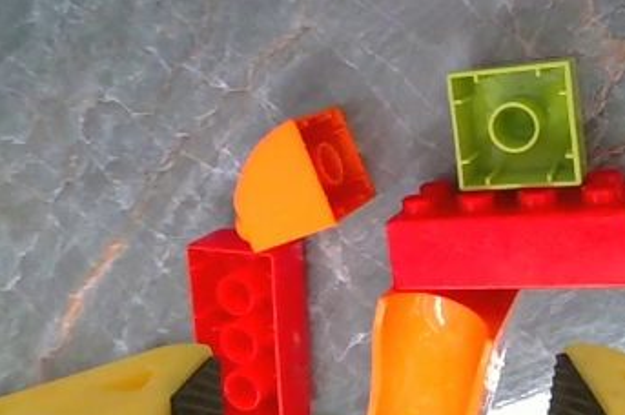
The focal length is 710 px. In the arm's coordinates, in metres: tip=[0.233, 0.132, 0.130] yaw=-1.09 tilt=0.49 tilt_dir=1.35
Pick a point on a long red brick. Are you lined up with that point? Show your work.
Long red brick: at (512, 233)
Spot straight below the gripper: (524, 201)
Error right in the picture ≈ -0.002 m
Error up in the picture ≈ -0.008 m
Picture right, in the arm's axes = (cos(yaw), sin(yaw)) = (cos(-1.09), sin(-1.09)) = (0.462, -0.887)
Picture up, in the arm's axes = (-sin(yaw), cos(yaw)) = (0.887, 0.462)
Move = error right * picture right + error up * picture up = -0.002 * (0.462, -0.887) + (-0.008) * (0.887, 0.462) = (-0.008, -0.002) m
Target = tip + move = (0.233, 0.132) + (-0.008, -0.002) = (0.225, 0.130) m
Distance to move = sqrt((-0.008)^2 + (-0.002)^2) = 0.008 m
Lined up (within 0.02 m)? 0.008 < 0.02, so yes
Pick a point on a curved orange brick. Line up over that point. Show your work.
Curved orange brick: at (430, 377)
Spot straight below the gripper: (524, 201)
Error right in the picture ≈ -0.025 m
Error up in the picture ≈ -0.054 m
Picture right, in the arm's axes = (cos(yaw), sin(yaw)) = (cos(-1.09), sin(-1.09)) = (0.462, -0.887)
Picture up, in the arm's axes = (-sin(yaw), cos(yaw)) = (0.887, 0.462)
Move = error right * picture right + error up * picture up = -0.025 * (0.462, -0.887) + (-0.054) * (0.887, 0.462) = (-0.059, -0.003) m
Target = tip + move = (0.233, 0.132) + (-0.059, -0.003) = (0.174, 0.129) m
Distance to move = sqrt((-0.059)^2 + (-0.003)^2) = 0.059 m
Lined up before moving (within 0.02 m)? 0.059 >= 0.02, so no
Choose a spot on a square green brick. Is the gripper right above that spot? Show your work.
Square green brick: at (516, 124)
Spot straight below the gripper: (524, 201)
Error right in the picture ≈ -0.005 m
Error up in the picture ≈ 0.017 m
Picture right, in the arm's axes = (cos(yaw), sin(yaw)) = (cos(-1.09), sin(-1.09)) = (0.462, -0.887)
Picture up, in the arm's axes = (-sin(yaw), cos(yaw)) = (0.887, 0.462)
Move = error right * picture right + error up * picture up = -0.005 * (0.462, -0.887) + 0.017 * (0.887, 0.462) = (0.013, 0.012) m
Target = tip + move = (0.233, 0.132) + (0.013, 0.012) = (0.246, 0.144) m
Distance to move = sqrt(0.013^2 + 0.012^2) = 0.018 m
Lined up (within 0.02 m)? 0.018 < 0.02, so yes
